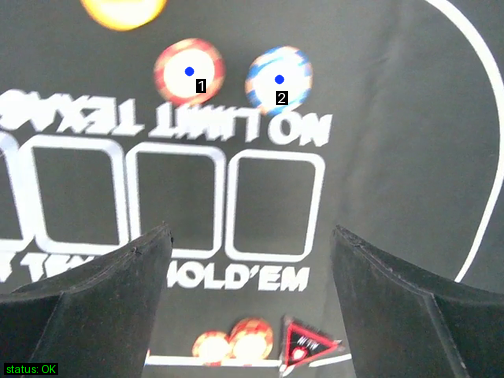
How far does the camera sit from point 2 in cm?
20.7 cm.
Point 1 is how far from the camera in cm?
20.1 cm.
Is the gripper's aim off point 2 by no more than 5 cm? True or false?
True.
